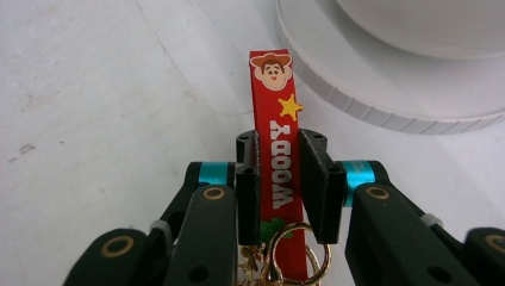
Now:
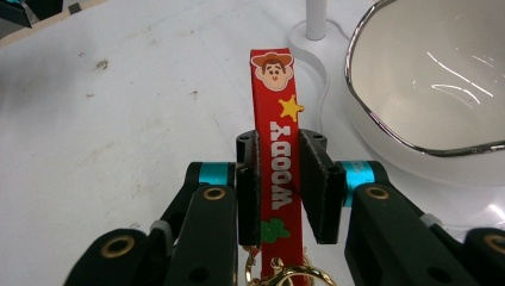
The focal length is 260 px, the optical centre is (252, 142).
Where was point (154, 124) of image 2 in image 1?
[48, 12]
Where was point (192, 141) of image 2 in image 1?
[104, 32]
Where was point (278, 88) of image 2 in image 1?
moved
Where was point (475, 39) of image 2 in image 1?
out of view
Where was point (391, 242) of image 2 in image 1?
on the gripper
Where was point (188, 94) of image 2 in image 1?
out of view
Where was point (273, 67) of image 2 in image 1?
moved
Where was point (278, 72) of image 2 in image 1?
moved
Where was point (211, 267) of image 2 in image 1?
on the gripper
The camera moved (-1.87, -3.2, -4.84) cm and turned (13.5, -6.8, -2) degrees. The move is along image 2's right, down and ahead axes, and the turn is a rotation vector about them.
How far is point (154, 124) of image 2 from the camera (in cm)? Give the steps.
In image 1: (48, 12)
Lens distortion: small
With the camera's turn undone = (48, 12) rotated by (-13.5, 6.8, 2) degrees = (110, 83)
Disparity in x = 110 - 154 = -44 px
Pixels from centre = 110 - 252 = -142 px
Depth = (focal length × move right - pixels from centre × move ahead) / disparity = (260 × (-1.87) - (-142) × (-4.84)) / (-44) = (-486.2 - 687.28) / (-44) = -1173.48 / (-44) = 26.7 cm
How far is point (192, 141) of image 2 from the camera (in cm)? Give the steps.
In image 1: (104, 32)
Lens distortion: small
With the camera's turn undone = (104, 32) rotated by (-13.5, 6.8, 2) degrees = (153, 99)
Disparity in y = 99 - 141 = -42 px
Pixels from centre = 99 - 142 = -43 px
Depth = (focal length × move down - pixels from centre × move ahead) / disparity = (260 × (-3.2) - (-43) × (-4.84)) / (-42) = (-832 - 208.12) / (-42) = -1040.12 / (-42) = 24.8 cm
